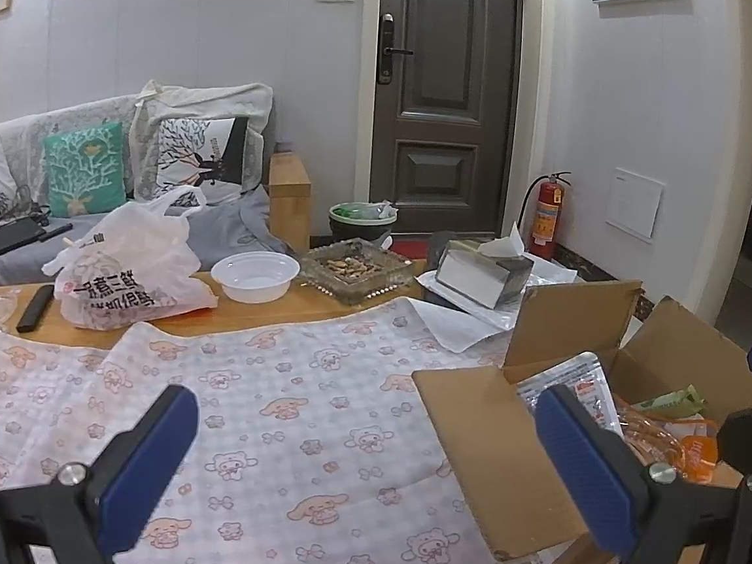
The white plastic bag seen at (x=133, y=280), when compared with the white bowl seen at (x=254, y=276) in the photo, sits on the left.
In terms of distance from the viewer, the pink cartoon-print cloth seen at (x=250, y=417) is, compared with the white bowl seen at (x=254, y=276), closer.
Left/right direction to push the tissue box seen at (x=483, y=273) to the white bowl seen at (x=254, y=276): left.
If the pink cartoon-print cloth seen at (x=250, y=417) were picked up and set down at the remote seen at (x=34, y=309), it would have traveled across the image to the left.
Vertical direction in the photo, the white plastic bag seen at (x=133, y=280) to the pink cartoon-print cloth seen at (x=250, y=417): down.
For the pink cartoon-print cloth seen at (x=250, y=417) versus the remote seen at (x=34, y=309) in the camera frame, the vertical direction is down.
